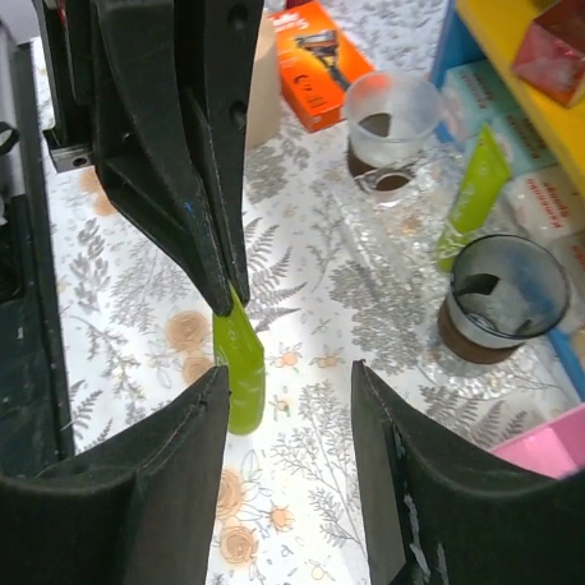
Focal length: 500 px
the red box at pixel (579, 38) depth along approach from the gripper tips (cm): 28.7
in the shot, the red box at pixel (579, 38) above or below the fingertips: above
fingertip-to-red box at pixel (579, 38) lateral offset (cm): 19.8 to the right
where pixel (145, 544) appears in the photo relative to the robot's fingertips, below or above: below
